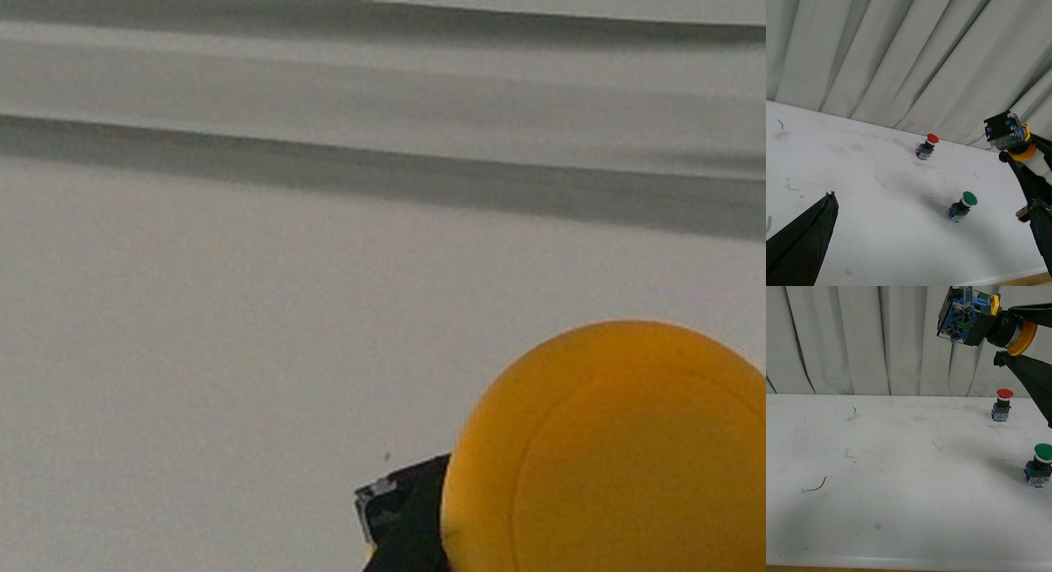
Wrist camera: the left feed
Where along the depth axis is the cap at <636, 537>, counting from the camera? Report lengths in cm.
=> 8.3
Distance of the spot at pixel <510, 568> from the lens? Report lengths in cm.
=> 8.3
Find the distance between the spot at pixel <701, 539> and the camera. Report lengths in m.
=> 0.083
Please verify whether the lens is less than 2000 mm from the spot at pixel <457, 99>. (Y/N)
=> Y
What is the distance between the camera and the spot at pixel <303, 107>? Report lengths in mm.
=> 873
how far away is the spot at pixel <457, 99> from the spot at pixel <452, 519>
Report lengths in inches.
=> 30.3
